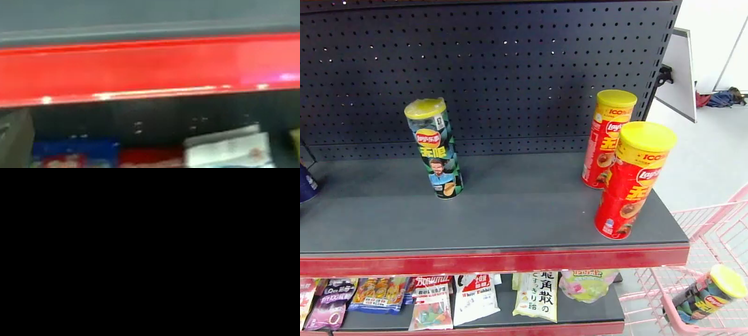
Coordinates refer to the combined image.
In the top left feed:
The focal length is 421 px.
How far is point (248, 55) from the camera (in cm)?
30.3
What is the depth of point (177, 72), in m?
0.303
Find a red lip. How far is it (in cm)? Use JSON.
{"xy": [167, 67], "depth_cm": 30.1}
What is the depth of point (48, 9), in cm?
32.6
